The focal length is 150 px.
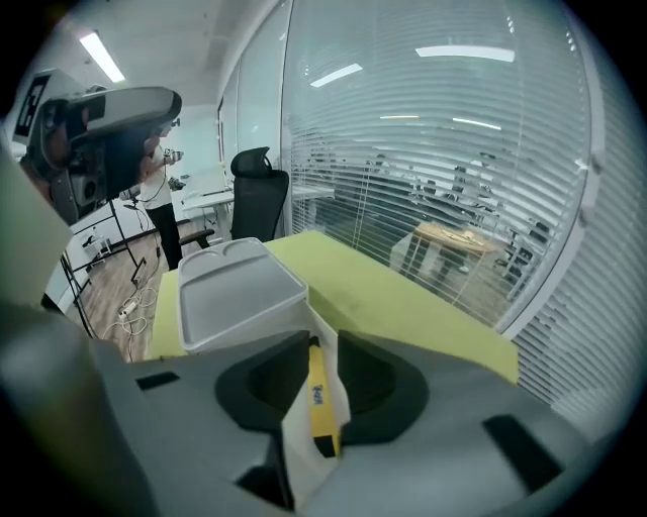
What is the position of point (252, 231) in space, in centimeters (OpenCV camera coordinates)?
(-44.6, -15.4, 88.3)

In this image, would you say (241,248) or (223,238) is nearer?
(241,248)

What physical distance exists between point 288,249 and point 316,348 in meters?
0.347

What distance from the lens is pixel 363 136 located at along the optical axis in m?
0.381

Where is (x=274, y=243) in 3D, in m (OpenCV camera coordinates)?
(-0.180, -0.046, 0.533)

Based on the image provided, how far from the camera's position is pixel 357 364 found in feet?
0.255

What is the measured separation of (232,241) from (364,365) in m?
0.380

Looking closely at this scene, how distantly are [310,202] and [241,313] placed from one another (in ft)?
1.985

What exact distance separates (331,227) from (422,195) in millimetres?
378

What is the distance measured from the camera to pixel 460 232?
0.917ft

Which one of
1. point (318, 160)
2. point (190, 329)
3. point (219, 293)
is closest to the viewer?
point (190, 329)

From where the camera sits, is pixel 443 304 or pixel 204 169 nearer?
pixel 443 304

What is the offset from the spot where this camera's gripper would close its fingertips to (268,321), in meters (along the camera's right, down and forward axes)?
(-0.070, 0.037, 0.088)

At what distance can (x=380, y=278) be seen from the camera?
1.316ft

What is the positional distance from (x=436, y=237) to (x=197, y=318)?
1.635ft

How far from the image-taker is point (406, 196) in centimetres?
35.8

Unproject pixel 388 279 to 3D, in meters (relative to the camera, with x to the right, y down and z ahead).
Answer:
(0.177, 0.062, 0.399)

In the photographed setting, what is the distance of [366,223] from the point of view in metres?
0.494

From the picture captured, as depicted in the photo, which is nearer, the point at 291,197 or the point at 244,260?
the point at 244,260

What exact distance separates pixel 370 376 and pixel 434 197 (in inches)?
15.45

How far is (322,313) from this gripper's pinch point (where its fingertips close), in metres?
0.199

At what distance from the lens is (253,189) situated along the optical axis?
0.786 m

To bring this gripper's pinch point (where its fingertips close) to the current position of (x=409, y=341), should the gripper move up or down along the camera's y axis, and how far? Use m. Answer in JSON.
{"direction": "down", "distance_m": 0.107}

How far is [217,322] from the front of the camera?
0.539 feet

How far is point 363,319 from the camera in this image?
287 mm

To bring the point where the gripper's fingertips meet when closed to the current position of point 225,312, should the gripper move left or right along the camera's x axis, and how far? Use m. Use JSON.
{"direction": "left", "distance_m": 0.127}

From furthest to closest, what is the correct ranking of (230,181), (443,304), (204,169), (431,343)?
(230,181) → (204,169) → (443,304) → (431,343)
